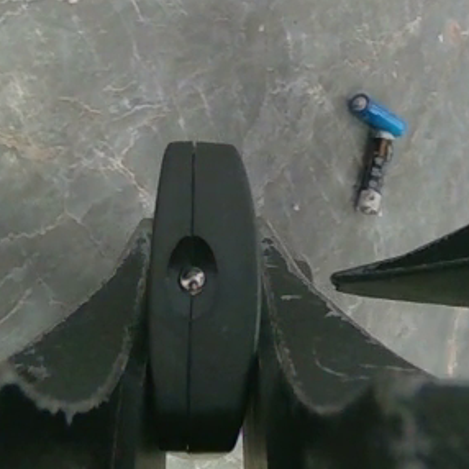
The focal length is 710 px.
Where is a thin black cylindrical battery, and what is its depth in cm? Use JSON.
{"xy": [381, 140], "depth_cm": 34.7}
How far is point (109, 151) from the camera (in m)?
0.217
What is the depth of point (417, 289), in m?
0.269
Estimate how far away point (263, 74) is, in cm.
28.2
